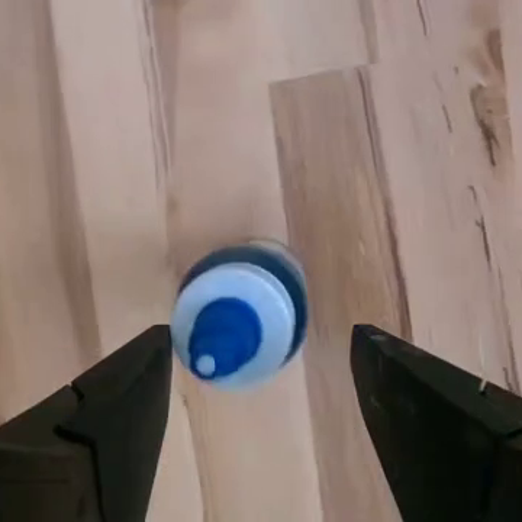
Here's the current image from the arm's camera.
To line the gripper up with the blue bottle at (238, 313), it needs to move 0.7 cm left.
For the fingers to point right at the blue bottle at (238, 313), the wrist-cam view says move up.
